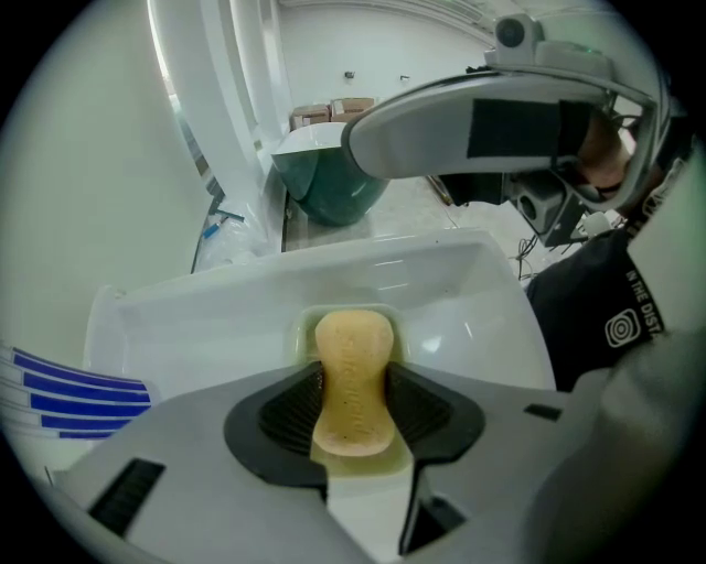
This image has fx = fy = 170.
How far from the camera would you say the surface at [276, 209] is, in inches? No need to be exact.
43 inches
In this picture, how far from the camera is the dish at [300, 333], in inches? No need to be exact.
5 inches
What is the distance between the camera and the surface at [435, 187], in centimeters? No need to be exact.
134 centimeters
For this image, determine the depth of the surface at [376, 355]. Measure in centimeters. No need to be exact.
9 centimeters
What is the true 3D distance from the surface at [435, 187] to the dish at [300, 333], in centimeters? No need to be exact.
171 centimeters
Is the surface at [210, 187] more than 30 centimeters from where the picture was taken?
yes
